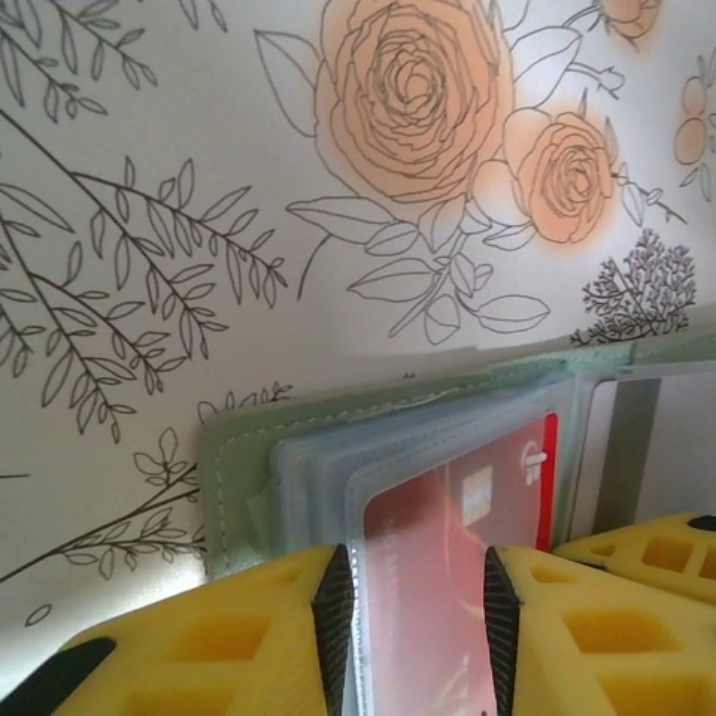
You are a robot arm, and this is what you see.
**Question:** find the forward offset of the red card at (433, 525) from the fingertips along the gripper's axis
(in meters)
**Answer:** Around 0.013 m forward.

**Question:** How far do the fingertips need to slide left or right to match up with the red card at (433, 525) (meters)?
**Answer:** Best guess: 0.003 m right.

